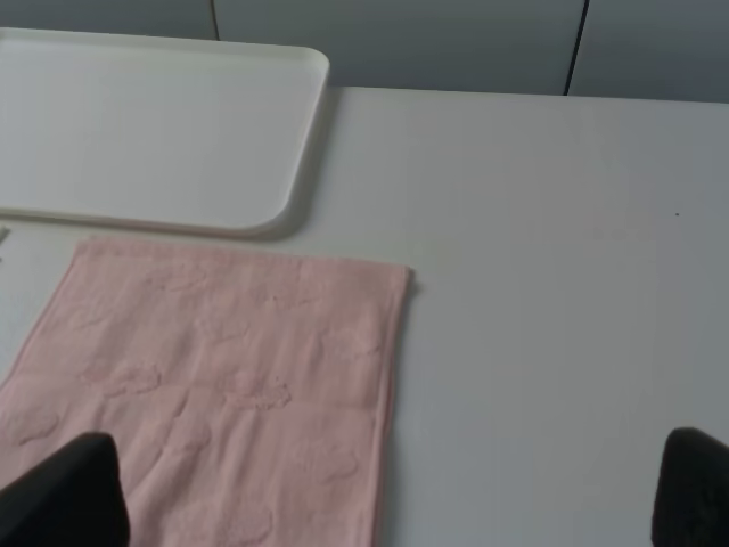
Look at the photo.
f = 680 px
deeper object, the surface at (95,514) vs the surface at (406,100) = the surface at (406,100)
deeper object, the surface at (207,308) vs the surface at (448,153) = the surface at (448,153)
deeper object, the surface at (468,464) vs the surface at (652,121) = the surface at (652,121)
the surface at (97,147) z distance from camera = 0.592 m
